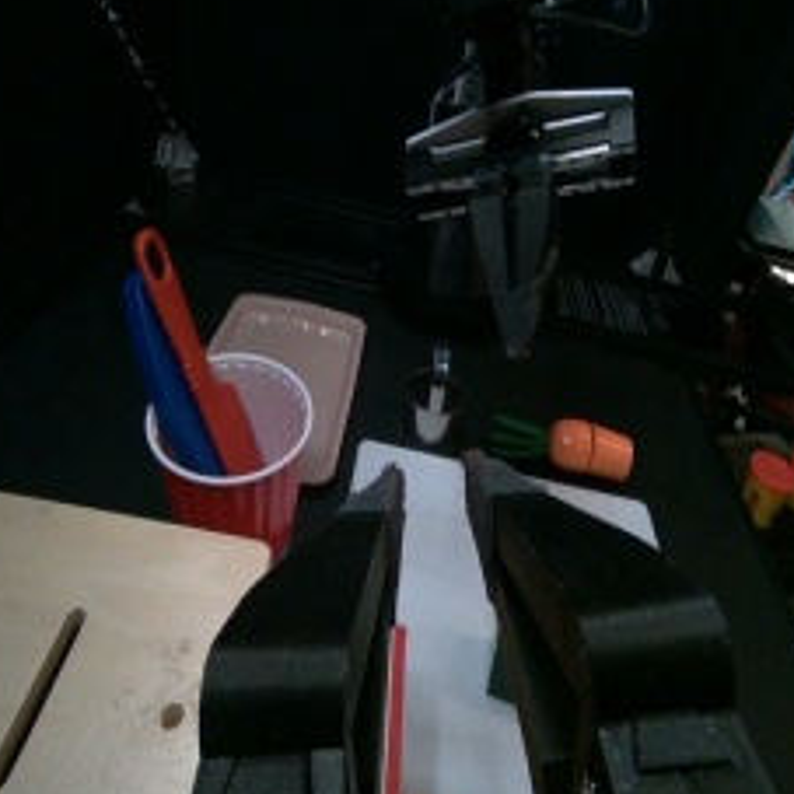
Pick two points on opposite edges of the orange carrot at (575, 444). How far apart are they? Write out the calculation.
Physical size ~ 11.3 cm
Endpoints: (499, 429), (629, 456)
Apparent size = sqrt((629 - 499)**2 + (456 - 429)**2) = 133 px
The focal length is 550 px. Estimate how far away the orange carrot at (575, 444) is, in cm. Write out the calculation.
Depth = focal length * physical size / apparent size = 550 * 11.3 / 133 = 46.7 cm
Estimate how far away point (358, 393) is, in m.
0.506
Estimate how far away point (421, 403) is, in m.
0.484
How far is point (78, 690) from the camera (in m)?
0.200
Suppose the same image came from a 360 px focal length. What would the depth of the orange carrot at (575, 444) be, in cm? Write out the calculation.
Depth = focal length * physical size / apparent size = 360 * 11.3 / 133 = 30.6 cm
